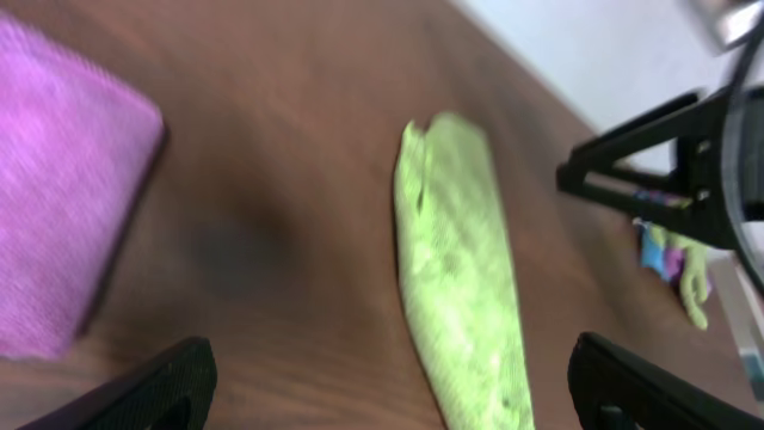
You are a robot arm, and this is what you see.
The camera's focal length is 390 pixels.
**Question:** The purple cloth at (80, 124) left of the gripper?
**Answer:** Yes

**Question:** Would the hand remain short of the green cloth at (455, 258) following a 90 millimetres forward move along its axis?
**Answer:** Yes

**Question:** Side of the green cloth at (455, 258) with respect to the end effector: left or right?
**Answer:** Confirmed: right.

**Question:** Would moving the gripper 40 millimetres in its pointing direction leave it still before the purple cloth at (80, 124)?
**Answer:** Yes

**Question:** The purple cloth at (80, 124) - up or down from the gripper axis in the wrist image?
**Answer:** Up.

